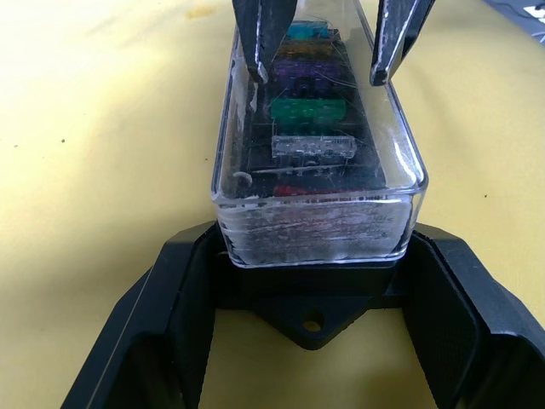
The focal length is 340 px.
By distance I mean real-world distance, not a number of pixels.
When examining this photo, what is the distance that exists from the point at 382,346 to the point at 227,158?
0.062 metres

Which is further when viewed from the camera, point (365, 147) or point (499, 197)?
point (499, 197)

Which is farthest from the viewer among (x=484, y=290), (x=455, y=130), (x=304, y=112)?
(x=455, y=130)

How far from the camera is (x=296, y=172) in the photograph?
0.070 metres

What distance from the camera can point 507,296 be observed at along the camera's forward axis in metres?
0.061

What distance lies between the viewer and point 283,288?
7.8cm

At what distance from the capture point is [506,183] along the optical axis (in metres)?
0.116

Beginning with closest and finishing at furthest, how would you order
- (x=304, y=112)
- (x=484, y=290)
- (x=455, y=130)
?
(x=484, y=290) < (x=304, y=112) < (x=455, y=130)

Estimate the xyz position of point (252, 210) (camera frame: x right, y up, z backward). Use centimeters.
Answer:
(-0.4, -0.1, -6.3)

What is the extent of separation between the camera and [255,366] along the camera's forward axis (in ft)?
0.280

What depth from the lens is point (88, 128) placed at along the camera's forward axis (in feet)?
0.462

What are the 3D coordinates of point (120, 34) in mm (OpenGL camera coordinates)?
(-91, 101, -196)

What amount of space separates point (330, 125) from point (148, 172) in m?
0.073

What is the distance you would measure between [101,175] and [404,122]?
0.343ft

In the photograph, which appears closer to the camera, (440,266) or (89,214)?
(440,266)

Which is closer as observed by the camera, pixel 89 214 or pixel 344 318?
pixel 344 318

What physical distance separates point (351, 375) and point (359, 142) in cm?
5.7

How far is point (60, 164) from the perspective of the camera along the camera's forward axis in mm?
128

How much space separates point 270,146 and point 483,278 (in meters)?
0.050

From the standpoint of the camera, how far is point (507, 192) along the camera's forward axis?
114 mm

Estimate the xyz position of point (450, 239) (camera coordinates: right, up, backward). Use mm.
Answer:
(38, -7, -73)

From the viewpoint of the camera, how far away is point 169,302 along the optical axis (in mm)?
61
